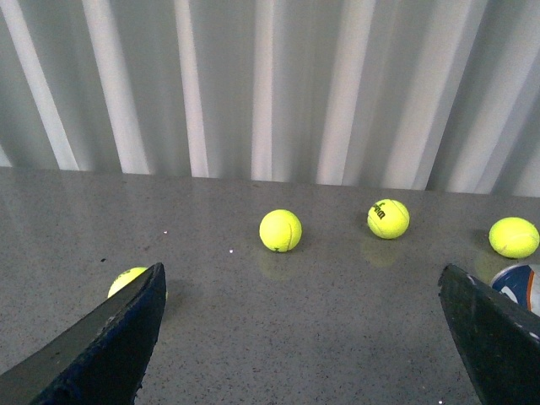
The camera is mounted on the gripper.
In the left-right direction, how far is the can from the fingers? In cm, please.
24.5 cm right

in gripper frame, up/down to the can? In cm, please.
16.4 cm down

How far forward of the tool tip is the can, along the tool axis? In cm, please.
16.8 cm

